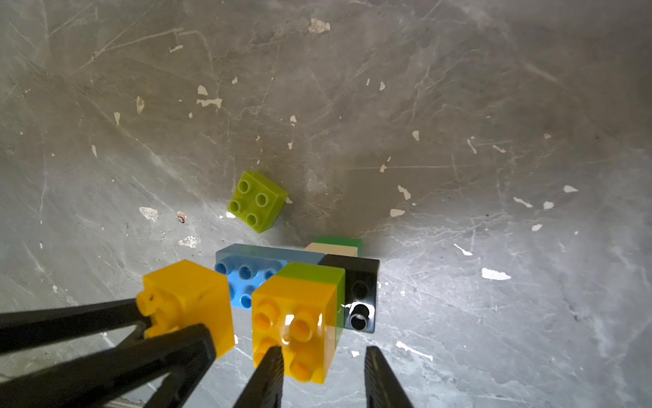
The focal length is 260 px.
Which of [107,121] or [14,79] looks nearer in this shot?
[107,121]

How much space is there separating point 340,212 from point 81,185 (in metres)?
0.268

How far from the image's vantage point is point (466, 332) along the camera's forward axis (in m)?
0.178

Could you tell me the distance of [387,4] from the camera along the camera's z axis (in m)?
0.169

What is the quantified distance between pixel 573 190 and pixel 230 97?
0.777ft

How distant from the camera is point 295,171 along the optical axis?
0.643 feet

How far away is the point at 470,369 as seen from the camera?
180 mm

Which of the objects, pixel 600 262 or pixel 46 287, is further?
pixel 46 287

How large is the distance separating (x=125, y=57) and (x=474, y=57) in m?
0.276

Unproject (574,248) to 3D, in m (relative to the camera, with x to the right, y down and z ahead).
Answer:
(0.149, 0.025, 0.158)

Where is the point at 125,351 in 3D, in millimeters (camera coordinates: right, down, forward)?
(-64, 44, 79)

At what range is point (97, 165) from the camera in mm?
246

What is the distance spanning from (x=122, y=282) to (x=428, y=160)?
30.6cm

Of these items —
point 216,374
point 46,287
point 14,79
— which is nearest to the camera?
point 216,374

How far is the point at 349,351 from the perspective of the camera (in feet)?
0.660

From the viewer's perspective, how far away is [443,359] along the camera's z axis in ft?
0.602

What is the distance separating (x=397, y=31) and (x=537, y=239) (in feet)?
0.492

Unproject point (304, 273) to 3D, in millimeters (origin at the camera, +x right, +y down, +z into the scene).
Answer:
(-10, 31, 123)

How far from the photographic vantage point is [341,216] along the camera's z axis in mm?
191

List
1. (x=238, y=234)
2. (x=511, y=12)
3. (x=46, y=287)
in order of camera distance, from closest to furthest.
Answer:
(x=511, y=12), (x=238, y=234), (x=46, y=287)

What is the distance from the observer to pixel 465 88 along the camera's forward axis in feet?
0.537

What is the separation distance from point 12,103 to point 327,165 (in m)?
0.349
